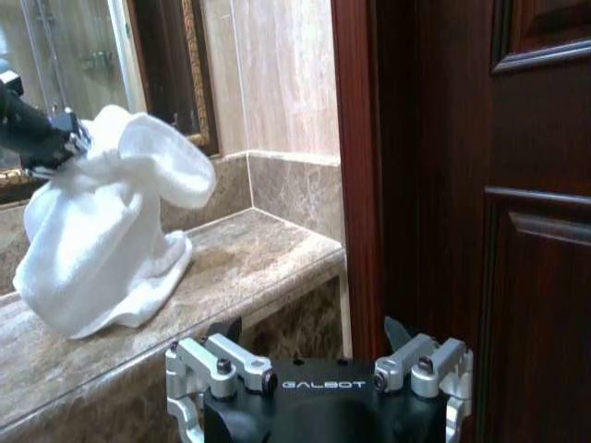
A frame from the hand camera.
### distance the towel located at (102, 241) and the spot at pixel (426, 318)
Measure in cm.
56.0 cm

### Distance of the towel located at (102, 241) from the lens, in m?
0.416 m

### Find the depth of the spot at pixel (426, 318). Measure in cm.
57.8 cm

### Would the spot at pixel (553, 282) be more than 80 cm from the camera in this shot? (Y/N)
N

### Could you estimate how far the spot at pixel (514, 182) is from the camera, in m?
0.419 m

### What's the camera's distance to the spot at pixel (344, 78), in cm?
48.2 cm

